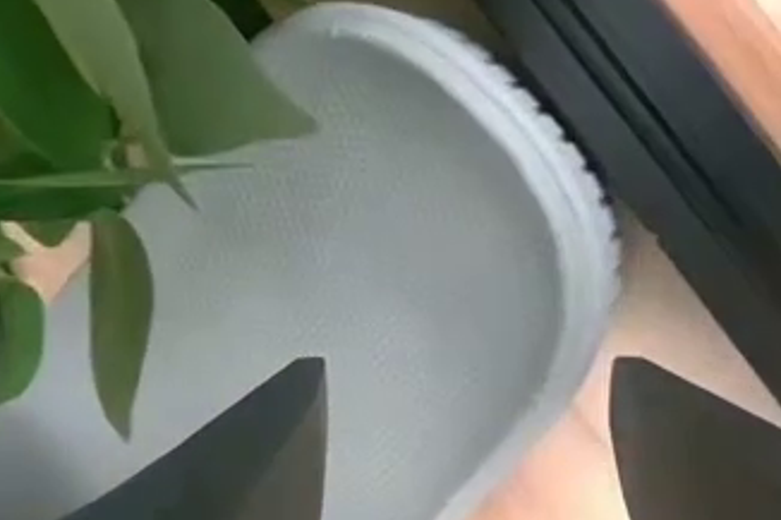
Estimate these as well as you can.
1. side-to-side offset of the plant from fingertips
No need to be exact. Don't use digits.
left two inches
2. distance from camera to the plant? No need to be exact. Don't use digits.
three inches
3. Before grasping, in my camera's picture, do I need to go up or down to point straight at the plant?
up
